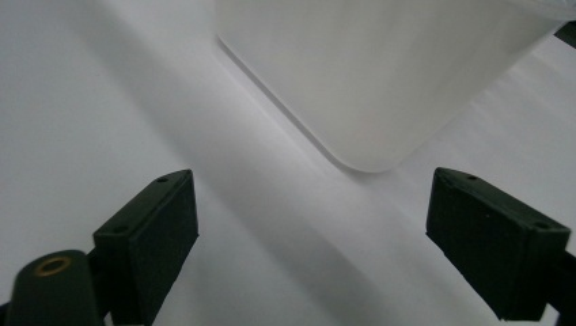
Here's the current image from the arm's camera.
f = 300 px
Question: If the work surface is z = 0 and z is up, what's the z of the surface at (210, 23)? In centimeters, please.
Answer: 0.0 cm

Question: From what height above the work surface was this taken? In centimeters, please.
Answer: 11.3 cm

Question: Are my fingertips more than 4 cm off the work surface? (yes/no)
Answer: No

